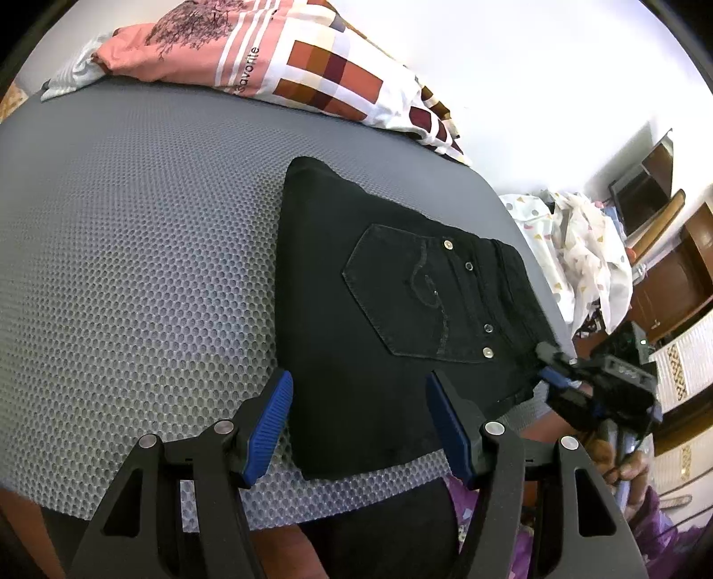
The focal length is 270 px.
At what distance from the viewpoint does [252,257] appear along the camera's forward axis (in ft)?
0.659

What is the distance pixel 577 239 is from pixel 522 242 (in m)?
0.455

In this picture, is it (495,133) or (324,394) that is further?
(495,133)

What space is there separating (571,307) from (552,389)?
0.804 meters

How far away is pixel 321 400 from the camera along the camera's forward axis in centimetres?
14.4

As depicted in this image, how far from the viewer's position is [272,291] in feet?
0.644

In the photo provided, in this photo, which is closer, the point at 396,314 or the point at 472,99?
the point at 396,314

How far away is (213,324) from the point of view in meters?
0.161

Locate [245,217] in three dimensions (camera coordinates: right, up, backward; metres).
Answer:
(-0.095, 0.072, -0.216)

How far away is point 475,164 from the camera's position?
766 mm

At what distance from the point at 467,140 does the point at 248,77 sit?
0.658 m

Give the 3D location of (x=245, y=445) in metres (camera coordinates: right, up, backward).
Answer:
(-0.033, -0.043, -0.068)

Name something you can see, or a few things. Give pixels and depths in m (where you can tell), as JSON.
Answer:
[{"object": "white patterned cloth", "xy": [579, 250], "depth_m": 0.721}, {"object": "black pants", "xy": [392, 307], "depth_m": 0.181}, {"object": "grey mesh mat", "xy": [134, 267]}]

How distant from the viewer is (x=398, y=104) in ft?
1.386

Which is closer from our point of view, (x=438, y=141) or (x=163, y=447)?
(x=163, y=447)

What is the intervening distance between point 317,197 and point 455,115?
2.194 feet

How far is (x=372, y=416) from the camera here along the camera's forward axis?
0.148 m

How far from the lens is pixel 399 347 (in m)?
0.168
